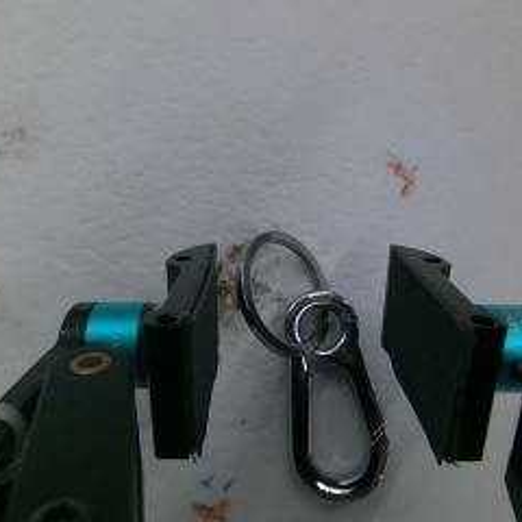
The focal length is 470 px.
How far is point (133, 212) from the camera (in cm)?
12.8
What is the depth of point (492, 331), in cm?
7.0
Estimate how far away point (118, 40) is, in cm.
13.9
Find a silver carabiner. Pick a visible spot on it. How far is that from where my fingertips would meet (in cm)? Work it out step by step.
Where the fingertips would meet: pixel (297, 292), depth ≈ 11.4 cm
Silver carabiner: pixel (305, 351), depth ≈ 11.8 cm
Forward = object depth - fingertip depth = 11.8 - 11.4 = 0.4 cm
Right of the fingertips ≈ 0.3 cm
Down from the fingertips ≈ 1.5 cm
Distance = √(forward² + right² + down²) = √(0.4² + 0.3² + 1.5²) = 1.6 cm
